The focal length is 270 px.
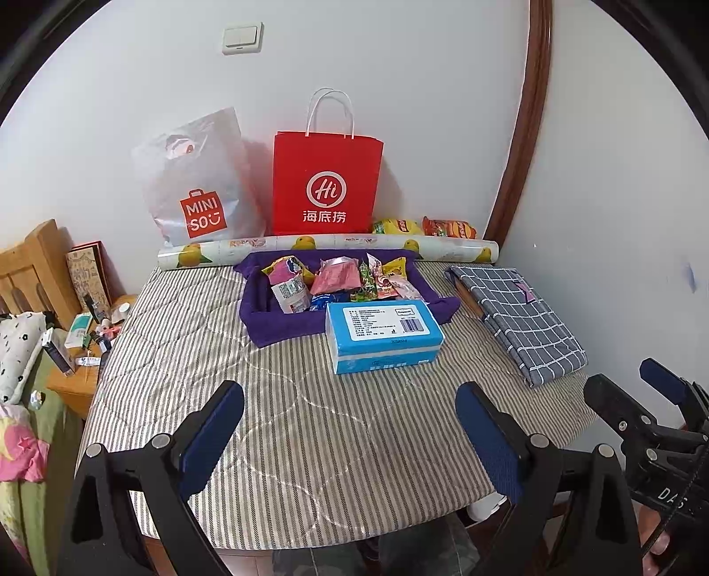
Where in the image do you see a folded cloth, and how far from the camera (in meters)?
[518,319], 0.478 meters

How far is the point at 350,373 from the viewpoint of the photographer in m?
0.374

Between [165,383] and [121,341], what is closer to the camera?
[165,383]

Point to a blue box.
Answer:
[383, 334]

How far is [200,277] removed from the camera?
505 mm

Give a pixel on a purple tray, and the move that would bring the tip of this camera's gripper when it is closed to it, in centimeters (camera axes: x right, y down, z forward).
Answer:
(283, 330), offset (-9.7, 0.0, 26.6)

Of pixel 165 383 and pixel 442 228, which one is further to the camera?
pixel 442 228

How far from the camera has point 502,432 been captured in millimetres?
71

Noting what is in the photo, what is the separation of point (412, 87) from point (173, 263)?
0.698m

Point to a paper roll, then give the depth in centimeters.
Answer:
[354, 243], 58.3 centimeters

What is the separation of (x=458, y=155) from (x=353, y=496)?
0.815 metres

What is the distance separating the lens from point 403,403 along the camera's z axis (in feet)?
1.116

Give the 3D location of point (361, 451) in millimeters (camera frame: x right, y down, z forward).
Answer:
(14, 167, 284)

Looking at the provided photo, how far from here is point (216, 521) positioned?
18.9cm

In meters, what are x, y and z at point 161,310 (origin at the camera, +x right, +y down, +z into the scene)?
(-0.345, 0.006, 0.416)

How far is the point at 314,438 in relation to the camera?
0.290 m

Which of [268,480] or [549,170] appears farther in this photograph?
[549,170]

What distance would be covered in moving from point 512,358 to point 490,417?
42.2 cm

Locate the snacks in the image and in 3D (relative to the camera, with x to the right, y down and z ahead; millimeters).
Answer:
(341,281), at (-13, -43, 455)

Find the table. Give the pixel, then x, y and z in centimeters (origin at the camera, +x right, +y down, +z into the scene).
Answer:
(309,420), at (-4.8, 13.7, 30.8)

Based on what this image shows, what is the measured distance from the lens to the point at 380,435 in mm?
303

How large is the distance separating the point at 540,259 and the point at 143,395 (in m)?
0.970

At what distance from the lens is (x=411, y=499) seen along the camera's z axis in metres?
0.239
